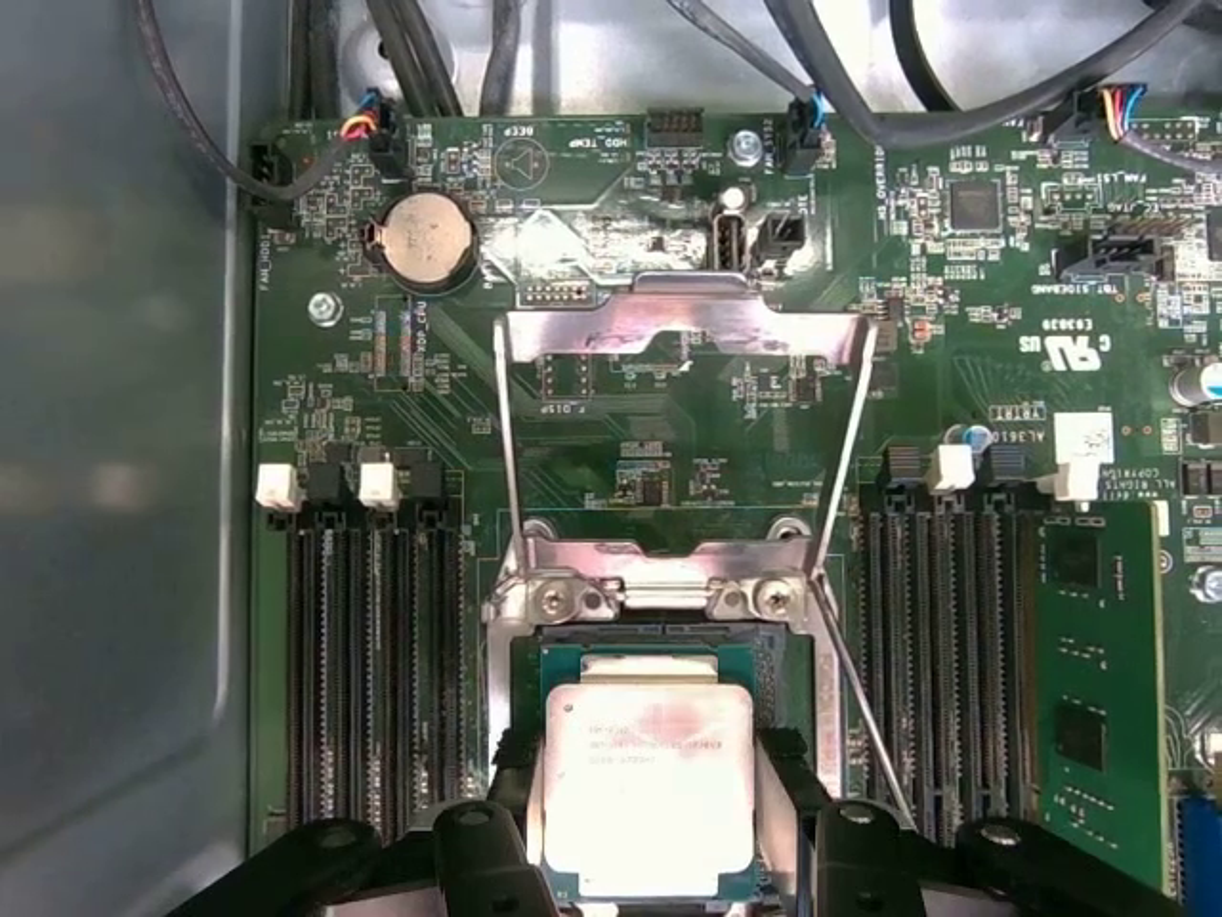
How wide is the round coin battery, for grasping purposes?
approximately 2.3 cm
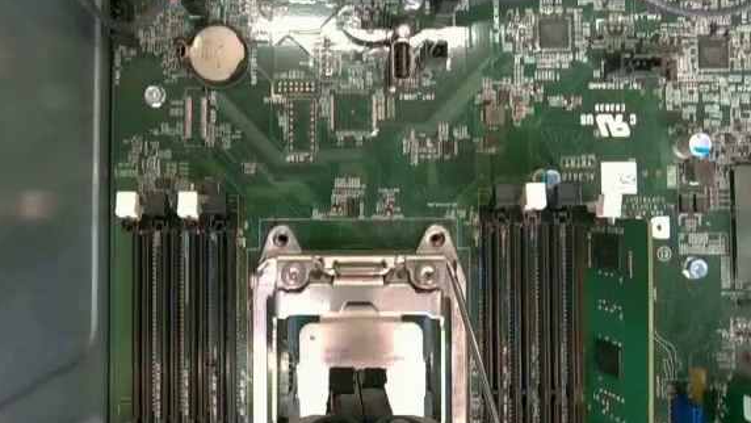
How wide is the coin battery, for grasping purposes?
approximately 2.0 cm
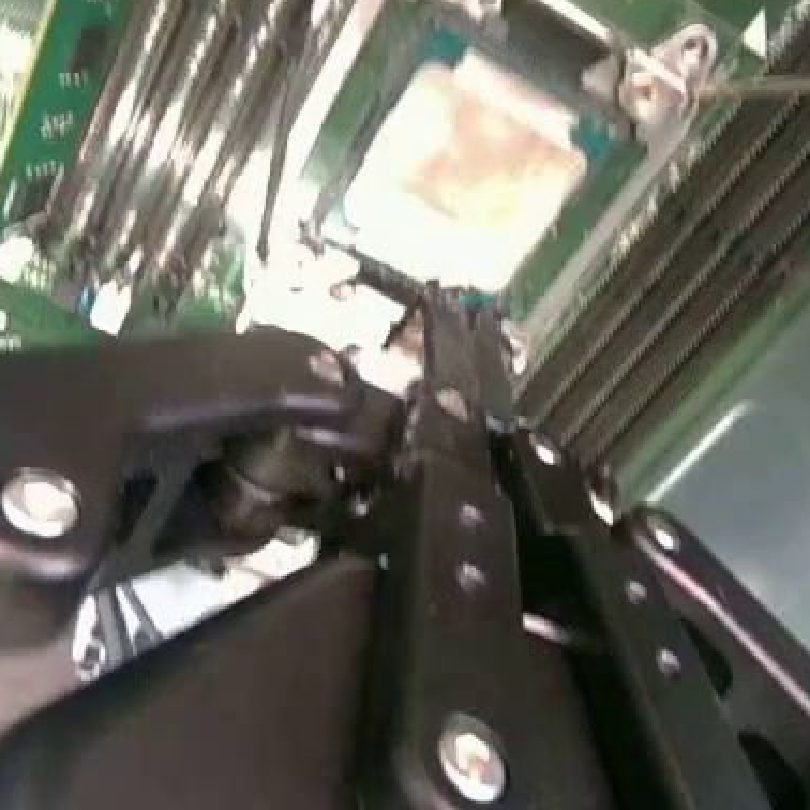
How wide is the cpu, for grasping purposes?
approximately 4.3 cm
